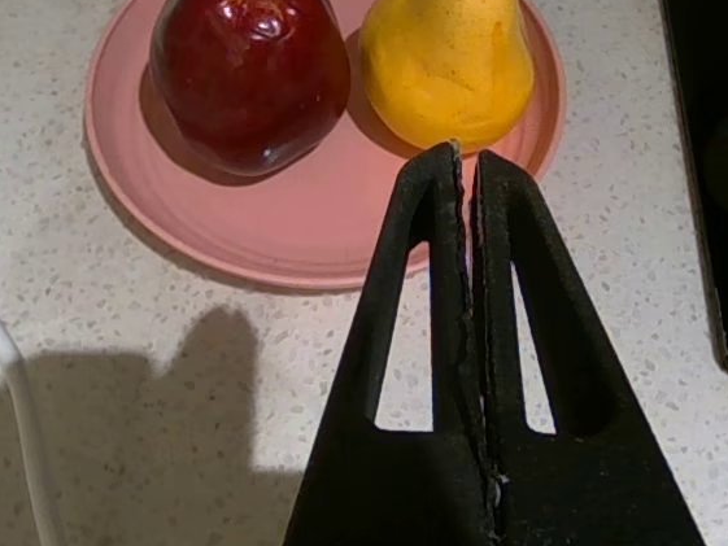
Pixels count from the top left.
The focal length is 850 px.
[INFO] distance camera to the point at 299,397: 309 mm
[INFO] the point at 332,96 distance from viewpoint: 312 mm
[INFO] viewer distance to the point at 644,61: 395 mm
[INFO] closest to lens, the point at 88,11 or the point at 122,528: The point at 122,528
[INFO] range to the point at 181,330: 321 mm
